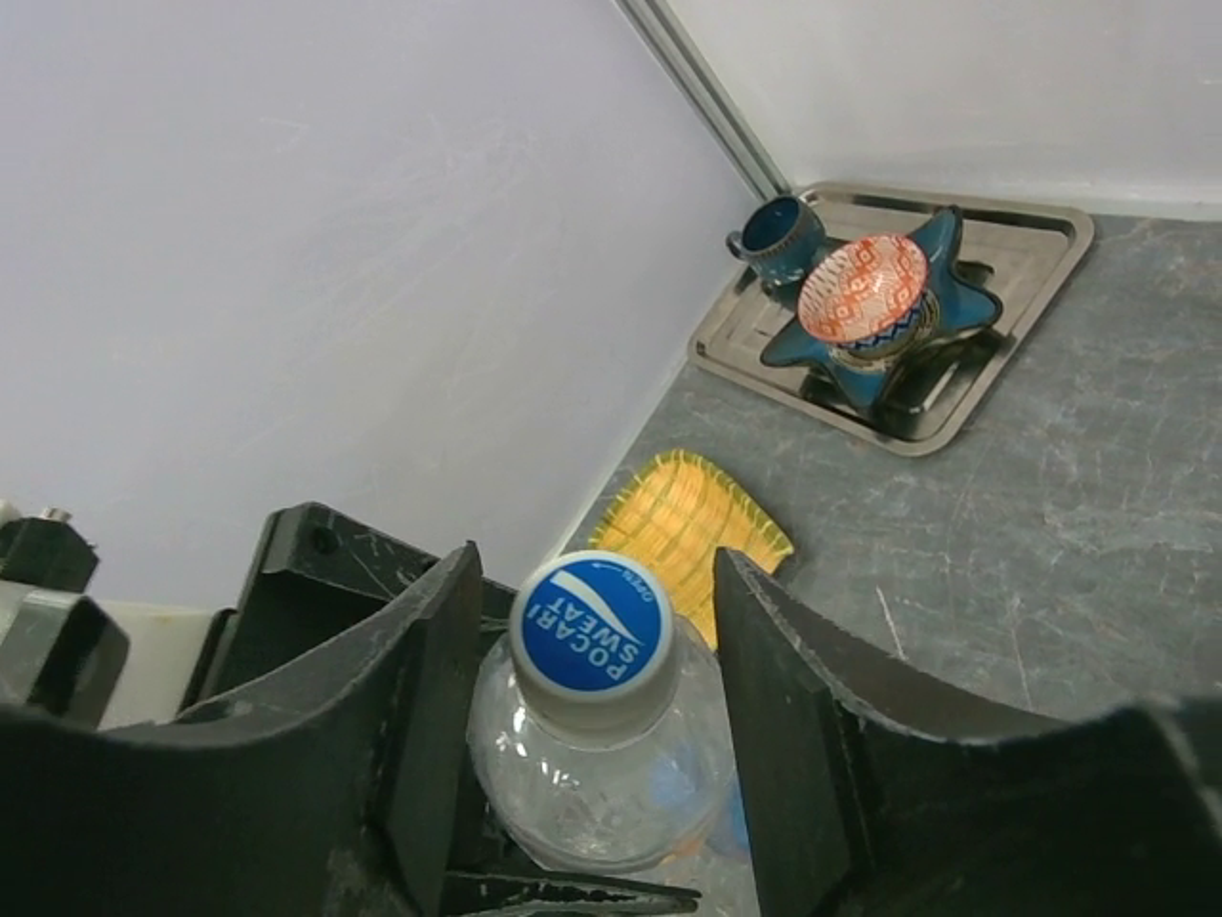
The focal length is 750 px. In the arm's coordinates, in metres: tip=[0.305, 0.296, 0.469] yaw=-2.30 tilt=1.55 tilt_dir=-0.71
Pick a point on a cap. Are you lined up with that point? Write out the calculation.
Cap: pixel (592, 619)
Where the gripper would land if lowered vertically: (1082, 885)
Offset right in the picture: about 0.007 m (measured in the arm's xy plane; from this camera angle, the point appears left of the landing spot)
Offset up in the picture: about -0.018 m (measured in the arm's xy plane; from this camera angle, the point appears above the landing spot)
Picture right, in the arm's axes = (cos(yaw), sin(yaw)) = (cos(-2.30), sin(-2.30)) = (-0.666, -0.746)
Picture up, in the arm's axes = (-sin(yaw), cos(yaw)) = (0.746, -0.666)
Move = offset right * picture right + offset up * picture up = 0.007 * (-0.666, -0.746) + (-0.018) * (0.746, -0.666) = (-0.018, 0.007) m
New position = tip + move = (0.305, 0.296) + (-0.018, 0.007) = (0.287, 0.303) m
Length of the move = sqrt((-0.018)^2 + 0.007^2) = 0.019 m
Lined up (within 0.02 m)? 0.019 < 0.02, so yes
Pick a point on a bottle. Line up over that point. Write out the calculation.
Bottle: pixel (600, 726)
Where the gripper would land if lowered vertically: (1082, 885)
Offset right in the picture: about -0.001 m
Offset up in the picture: about -0.032 m (measured in the arm's xy plane; from this camera angle, the point appears above the landing spot)
Picture right, in the arm's axes = (cos(yaw), sin(yaw)) = (cos(-2.30), sin(-2.30)) = (-0.666, -0.746)
Picture up, in the arm's axes = (-sin(yaw), cos(yaw)) = (0.746, -0.666)
Move = offset right * picture right + offset up * picture up = -0.001 * (-0.666, -0.746) + (-0.032) * (0.746, -0.666) = (-0.023, 0.022) m
New position = tip + move = (0.305, 0.296) + (-0.023, 0.022) = (0.282, 0.318) m
Length of the move = sqrt((-0.023)^2 + 0.022^2) = 0.032 m
Lined up before the move (within 0.02 m)? 0.032 >= 0.02, so no
